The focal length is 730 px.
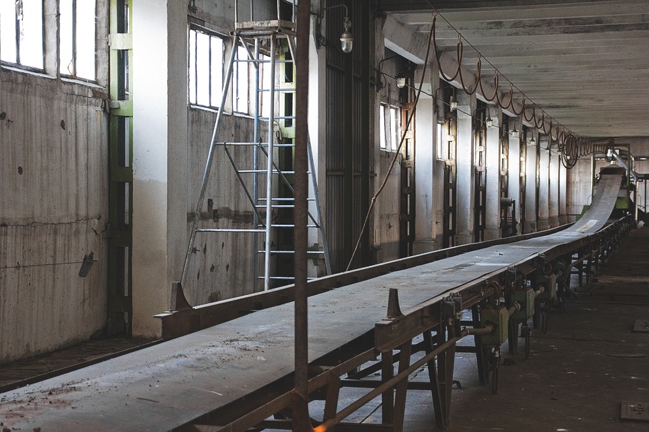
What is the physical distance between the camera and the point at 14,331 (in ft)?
20.0

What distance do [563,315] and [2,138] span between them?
757cm

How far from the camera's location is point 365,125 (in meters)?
11.7

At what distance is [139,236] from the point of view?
7.30 metres

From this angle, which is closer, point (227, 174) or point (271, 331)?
point (271, 331)

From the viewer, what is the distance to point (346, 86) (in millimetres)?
11086

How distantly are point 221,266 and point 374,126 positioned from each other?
412cm

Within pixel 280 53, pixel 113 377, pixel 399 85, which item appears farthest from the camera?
pixel 399 85

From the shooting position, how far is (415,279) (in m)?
6.20

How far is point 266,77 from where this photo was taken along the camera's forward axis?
1012 cm

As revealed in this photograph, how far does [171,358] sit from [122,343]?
4.16 meters

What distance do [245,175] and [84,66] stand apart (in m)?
2.93

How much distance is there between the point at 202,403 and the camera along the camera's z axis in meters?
2.51

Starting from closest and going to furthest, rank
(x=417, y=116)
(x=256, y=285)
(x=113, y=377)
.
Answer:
(x=113, y=377), (x=256, y=285), (x=417, y=116)

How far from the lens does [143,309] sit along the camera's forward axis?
7305mm

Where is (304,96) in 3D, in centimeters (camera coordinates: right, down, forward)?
(-6, -37, 227)

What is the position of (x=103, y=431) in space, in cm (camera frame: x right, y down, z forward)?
(-66, 64, 218)

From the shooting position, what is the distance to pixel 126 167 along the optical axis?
24.1ft

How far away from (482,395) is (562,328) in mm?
3735

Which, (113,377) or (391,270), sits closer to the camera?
(113,377)

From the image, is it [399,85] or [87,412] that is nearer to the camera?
[87,412]

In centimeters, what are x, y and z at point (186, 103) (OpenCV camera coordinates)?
(-144, -117, 759)

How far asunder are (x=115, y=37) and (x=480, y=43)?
9.59m
